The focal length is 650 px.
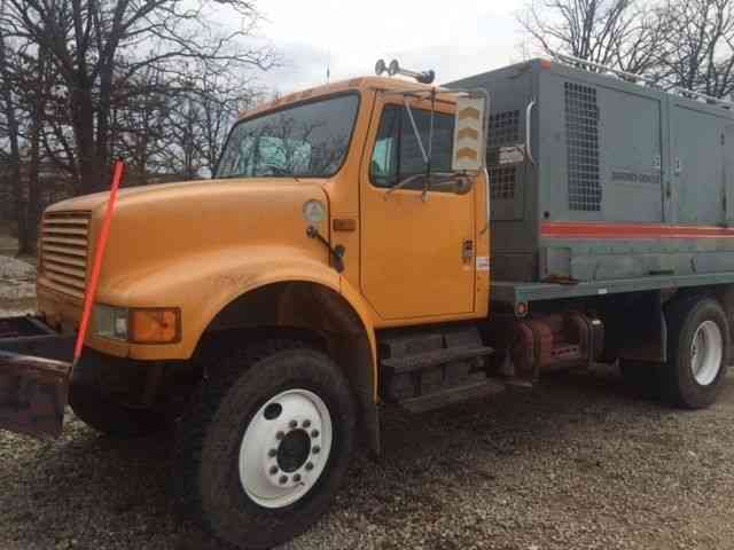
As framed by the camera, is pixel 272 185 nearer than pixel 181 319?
No

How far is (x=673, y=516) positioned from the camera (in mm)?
3729

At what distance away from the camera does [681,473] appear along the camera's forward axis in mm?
4363

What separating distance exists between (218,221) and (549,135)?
2778mm

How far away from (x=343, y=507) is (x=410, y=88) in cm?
260

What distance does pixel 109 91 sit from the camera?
51.7ft

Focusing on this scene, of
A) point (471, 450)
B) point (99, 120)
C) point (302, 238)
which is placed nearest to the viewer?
point (302, 238)

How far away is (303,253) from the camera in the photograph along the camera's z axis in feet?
11.7

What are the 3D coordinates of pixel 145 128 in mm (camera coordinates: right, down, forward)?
(-5304, -3495, 15477)

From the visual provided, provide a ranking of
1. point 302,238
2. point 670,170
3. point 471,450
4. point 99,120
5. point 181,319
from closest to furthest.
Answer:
1. point 181,319
2. point 302,238
3. point 471,450
4. point 670,170
5. point 99,120

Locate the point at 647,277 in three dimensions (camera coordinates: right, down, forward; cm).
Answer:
(238, 2, 551)

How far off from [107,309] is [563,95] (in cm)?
372

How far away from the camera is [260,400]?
127 inches

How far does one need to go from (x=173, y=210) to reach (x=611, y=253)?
3626 mm

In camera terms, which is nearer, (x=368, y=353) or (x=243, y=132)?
(x=368, y=353)

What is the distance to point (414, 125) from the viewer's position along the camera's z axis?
3.94 m

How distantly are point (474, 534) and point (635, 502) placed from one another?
1.13 m

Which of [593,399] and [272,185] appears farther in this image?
[593,399]

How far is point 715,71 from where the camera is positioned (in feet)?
72.1

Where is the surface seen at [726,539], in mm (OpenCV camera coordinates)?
(1925, 1415, 3467)

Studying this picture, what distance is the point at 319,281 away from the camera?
3418 millimetres

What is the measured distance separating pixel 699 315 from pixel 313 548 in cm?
448

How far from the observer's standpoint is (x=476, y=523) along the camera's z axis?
142 inches
